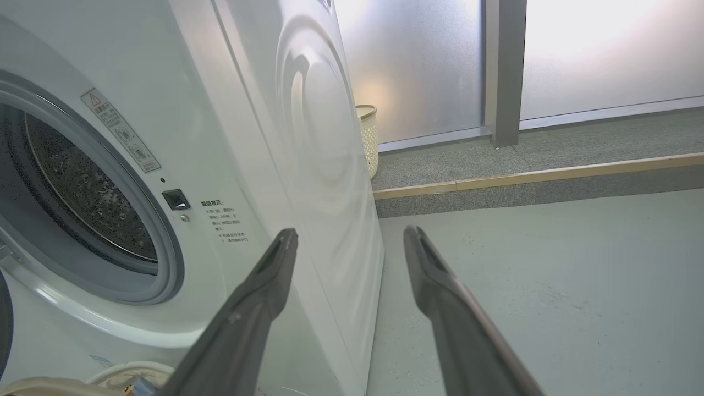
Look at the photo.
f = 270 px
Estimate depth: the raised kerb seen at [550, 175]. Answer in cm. It's 84.1 cm away.
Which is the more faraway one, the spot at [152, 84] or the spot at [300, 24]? It would be the spot at [300, 24].
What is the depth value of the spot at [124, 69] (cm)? 19.0 cm.
